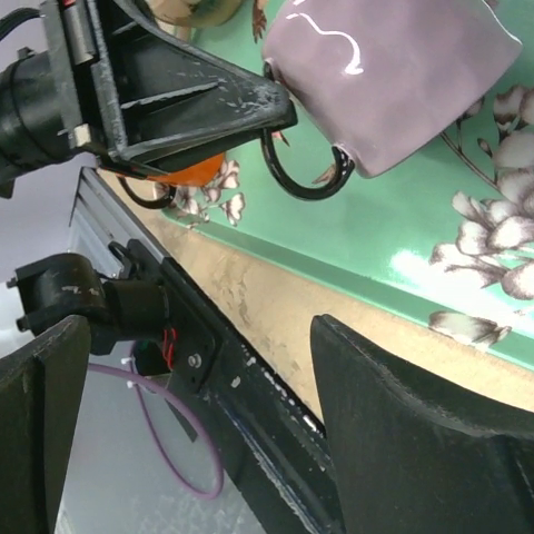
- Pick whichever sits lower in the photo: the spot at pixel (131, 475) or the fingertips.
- In the photo, the spot at pixel (131, 475) appears lower than the fingertips.
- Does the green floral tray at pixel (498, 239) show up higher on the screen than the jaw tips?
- Yes.
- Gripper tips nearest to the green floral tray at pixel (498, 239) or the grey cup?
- The grey cup is the closer one.
